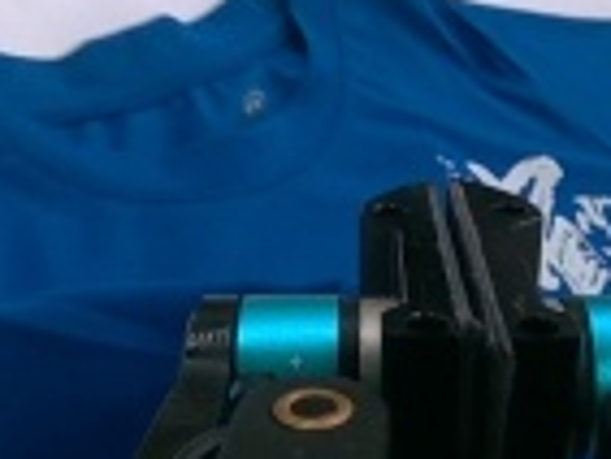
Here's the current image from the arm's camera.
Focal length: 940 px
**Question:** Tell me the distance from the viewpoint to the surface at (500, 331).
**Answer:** about 9.0 centimetres

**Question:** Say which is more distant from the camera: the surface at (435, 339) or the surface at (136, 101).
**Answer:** the surface at (136, 101)

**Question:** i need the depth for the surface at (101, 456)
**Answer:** about 18.7 centimetres

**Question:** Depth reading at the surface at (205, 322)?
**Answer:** about 9.7 centimetres

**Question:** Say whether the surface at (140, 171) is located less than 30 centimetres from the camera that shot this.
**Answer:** yes

